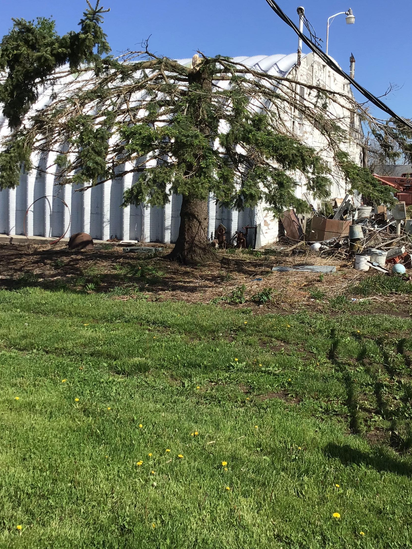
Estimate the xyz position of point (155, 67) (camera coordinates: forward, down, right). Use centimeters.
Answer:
(1218, -441, -107)

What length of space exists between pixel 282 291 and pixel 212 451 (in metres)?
6.30

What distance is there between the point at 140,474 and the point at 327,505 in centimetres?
132

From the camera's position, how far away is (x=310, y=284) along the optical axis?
1133 centimetres

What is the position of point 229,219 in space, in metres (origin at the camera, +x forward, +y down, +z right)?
(16.89, -1.61, 0.68)

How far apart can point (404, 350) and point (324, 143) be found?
13.6m

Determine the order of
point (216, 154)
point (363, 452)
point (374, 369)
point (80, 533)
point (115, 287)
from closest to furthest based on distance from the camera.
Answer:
point (80, 533) < point (363, 452) < point (374, 369) < point (216, 154) < point (115, 287)

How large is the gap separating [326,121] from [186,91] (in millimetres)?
2769

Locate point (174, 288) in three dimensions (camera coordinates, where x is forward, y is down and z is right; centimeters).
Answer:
(1120, 26, -60)

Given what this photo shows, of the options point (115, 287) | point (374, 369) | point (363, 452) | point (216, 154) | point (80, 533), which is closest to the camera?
point (80, 533)

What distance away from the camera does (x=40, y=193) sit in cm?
1853

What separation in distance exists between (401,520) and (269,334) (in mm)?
4296

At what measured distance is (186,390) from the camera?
20.0ft

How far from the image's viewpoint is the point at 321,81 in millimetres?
20575

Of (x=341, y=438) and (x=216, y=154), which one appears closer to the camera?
(x=341, y=438)

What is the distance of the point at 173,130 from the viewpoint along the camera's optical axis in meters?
8.93

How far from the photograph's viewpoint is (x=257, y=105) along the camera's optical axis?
1336cm

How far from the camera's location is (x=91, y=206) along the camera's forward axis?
1808 cm

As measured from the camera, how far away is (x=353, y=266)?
511 inches

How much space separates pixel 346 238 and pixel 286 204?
6006 mm

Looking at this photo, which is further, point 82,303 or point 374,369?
point 82,303

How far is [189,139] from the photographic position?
8826mm

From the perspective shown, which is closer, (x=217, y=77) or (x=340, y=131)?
(x=340, y=131)
